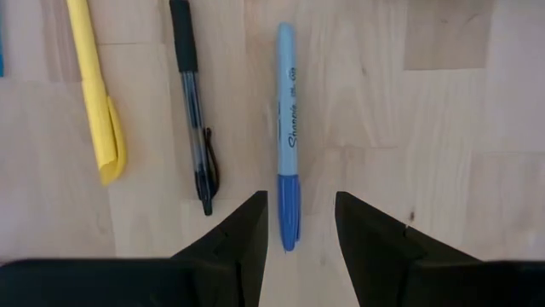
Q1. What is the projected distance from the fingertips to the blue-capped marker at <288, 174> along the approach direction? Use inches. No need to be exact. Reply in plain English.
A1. Ignoring sideways offset, the blue-capped marker at <288, 174> is ahead of the fingertips along the gripper's pointing direction by 2 in.

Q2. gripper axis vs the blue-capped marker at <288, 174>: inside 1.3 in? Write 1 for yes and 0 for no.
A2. 1

